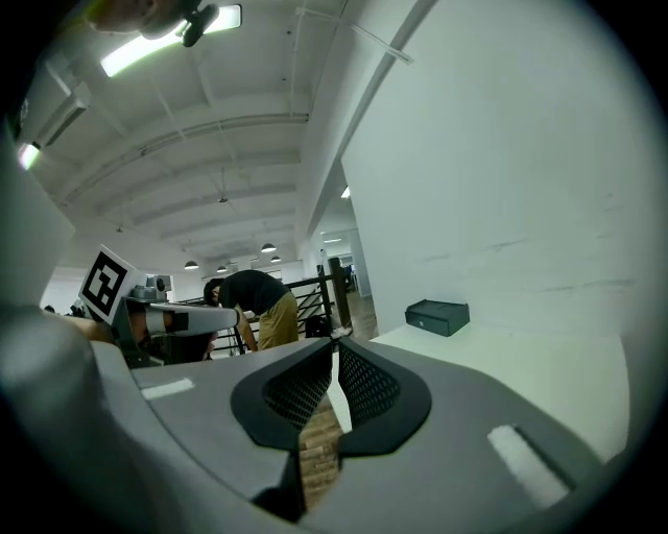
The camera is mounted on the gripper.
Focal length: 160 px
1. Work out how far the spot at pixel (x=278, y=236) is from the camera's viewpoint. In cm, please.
521.0cm
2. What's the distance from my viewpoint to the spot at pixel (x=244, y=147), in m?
2.277m
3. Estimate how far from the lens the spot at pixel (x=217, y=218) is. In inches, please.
158.4in
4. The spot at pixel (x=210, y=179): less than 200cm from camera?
no
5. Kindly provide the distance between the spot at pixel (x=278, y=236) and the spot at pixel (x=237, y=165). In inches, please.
112.3in
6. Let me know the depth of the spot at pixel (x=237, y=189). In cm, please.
334.3cm
